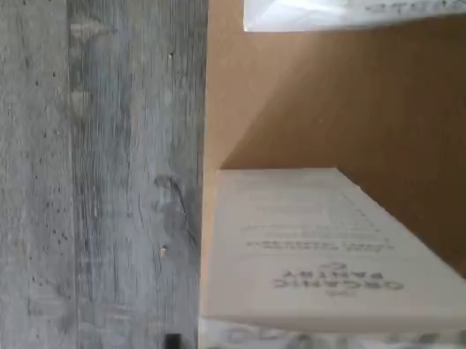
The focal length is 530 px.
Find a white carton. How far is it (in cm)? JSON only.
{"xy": [324, 252], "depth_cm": 15.2}
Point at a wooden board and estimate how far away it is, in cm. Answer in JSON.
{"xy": [298, 102], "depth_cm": 28.9}
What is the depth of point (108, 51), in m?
0.36
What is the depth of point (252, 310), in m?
0.12
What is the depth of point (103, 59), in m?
0.36
